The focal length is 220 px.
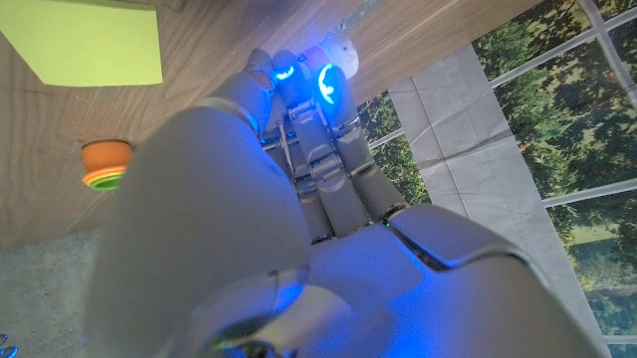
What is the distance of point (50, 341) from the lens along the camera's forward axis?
0.732 m

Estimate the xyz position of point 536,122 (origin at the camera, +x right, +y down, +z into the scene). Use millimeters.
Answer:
(347, -88, 347)

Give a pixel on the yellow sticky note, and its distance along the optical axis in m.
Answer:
(90,40), 0.146 m

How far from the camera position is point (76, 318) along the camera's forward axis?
31.15 inches

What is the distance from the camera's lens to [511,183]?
369 mm

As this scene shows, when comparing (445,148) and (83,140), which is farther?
(445,148)

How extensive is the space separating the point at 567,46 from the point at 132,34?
525mm

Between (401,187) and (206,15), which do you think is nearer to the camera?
(206,15)

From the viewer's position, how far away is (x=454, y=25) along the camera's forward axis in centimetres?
30.6

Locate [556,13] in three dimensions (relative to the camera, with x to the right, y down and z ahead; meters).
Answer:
(0.354, -0.229, 0.326)

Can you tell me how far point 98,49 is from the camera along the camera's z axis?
0.505 ft

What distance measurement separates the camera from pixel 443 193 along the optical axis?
42.4 centimetres

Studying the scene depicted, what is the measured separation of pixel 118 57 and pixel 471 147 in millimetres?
481

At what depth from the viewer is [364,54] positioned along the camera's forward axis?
0.295 metres

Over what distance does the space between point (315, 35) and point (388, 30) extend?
0.098 m

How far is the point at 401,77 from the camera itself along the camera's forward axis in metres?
0.416
